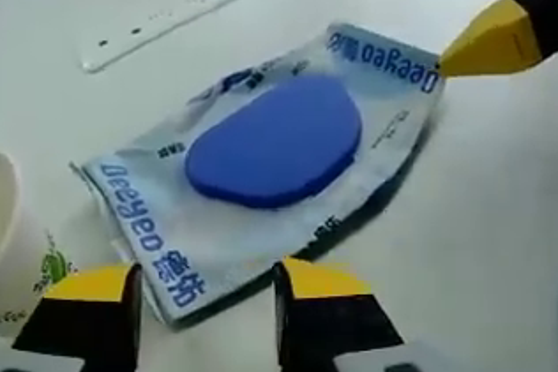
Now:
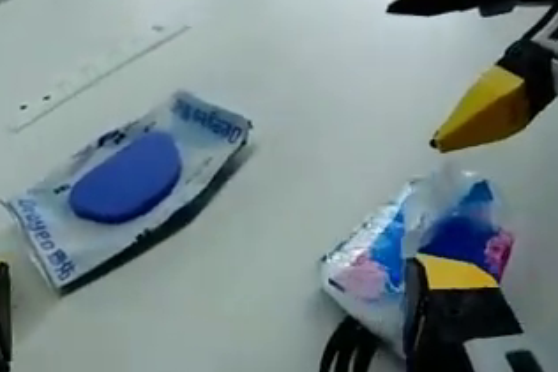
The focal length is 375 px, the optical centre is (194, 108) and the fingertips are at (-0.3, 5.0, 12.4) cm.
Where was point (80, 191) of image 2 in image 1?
[201, 156]
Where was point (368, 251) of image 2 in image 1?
out of view
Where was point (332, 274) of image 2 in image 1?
out of view
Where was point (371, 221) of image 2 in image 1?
out of view
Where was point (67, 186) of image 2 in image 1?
[180, 146]
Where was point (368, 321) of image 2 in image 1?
out of view
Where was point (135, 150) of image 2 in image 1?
[283, 98]
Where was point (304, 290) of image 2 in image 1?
[553, 297]
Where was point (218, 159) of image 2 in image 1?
[416, 114]
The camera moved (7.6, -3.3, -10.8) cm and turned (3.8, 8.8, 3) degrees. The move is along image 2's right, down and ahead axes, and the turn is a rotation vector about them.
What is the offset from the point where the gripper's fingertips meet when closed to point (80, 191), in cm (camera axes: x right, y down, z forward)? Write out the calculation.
In image 1: (201, 156)
Lens distortion: too large to triangulate
Depth by eye ~ 31.2 cm
Right of the camera ~ -10.0 cm
Down from the camera ~ 7.3 cm
From the fingertips = (right, down, depth) - fingertips = (-10.0, 7.3, 31.2) - (-0.3, 5.0, 12.4) = (-9.7, 2.3, 18.8) cm
Between the fingers? no
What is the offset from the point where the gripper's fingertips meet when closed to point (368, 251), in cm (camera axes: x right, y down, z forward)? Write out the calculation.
In image 1: out of view, so can't triangulate
Depth by eye ~ 20.1 cm
Right of the camera ~ 10.7 cm
Down from the camera ~ 8.8 cm
From the fingertips = (right, down, depth) - fingertips = (10.7, 8.8, 20.1) - (-0.3, 5.0, 12.4) = (11.0, 3.8, 7.7) cm
Between the fingers? no
